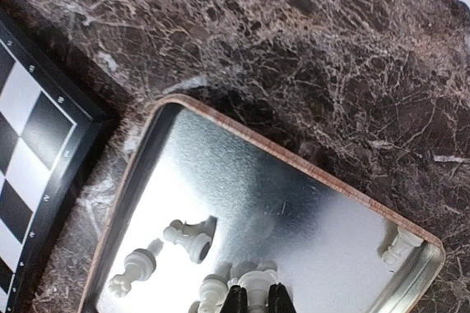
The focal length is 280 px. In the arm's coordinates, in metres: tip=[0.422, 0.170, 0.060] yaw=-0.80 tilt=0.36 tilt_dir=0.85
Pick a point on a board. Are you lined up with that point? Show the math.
Board: at (55, 125)
Where the gripper would land: (256, 296)
Error right in the picture ≈ -0.105 m
Error up in the picture ≈ 0.066 m
Picture right, in the arm's axes = (cos(yaw), sin(yaw)) = (cos(-0.80), sin(-0.80)) = (0.697, -0.717)
Picture up, in the arm's axes = (-sin(yaw), cos(yaw)) = (0.717, 0.697)
Move = error right × picture right + error up × picture up = -0.105 × (0.697, -0.717) + 0.066 × (0.717, 0.697) = (-0.026, 0.121) m
Target = tip + move = (0.422, 0.170) + (-0.026, 0.121) = (0.396, 0.291) m
Distance to move = √((-0.026)² + 0.121²) = 0.124 m
Lined up (within 0.02 m)? 0.124 ≥ 0.02, so no
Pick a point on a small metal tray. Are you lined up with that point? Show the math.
Small metal tray: at (200, 166)
Where the gripper would land: (256, 296)
Error right in the picture ≈ -0.028 m
Error up in the picture ≈ 0.043 m
Picture right, in the arm's axes = (cos(yaw), sin(yaw)) = (cos(-0.80), sin(-0.80)) = (0.697, -0.717)
Picture up, in the arm's axes = (-sin(yaw), cos(yaw)) = (0.717, 0.697)
Move = error right × picture right + error up × picture up = -0.028 × (0.697, -0.717) + 0.043 × (0.717, 0.697) = (0.011, 0.050) m
Target = tip + move = (0.422, 0.170) + (0.011, 0.050) = (0.433, 0.220) m
Distance to move = √(0.011² + 0.050²) = 0.051 m
Lined up (within 0.02 m)? 0.051 ≥ 0.02, so no
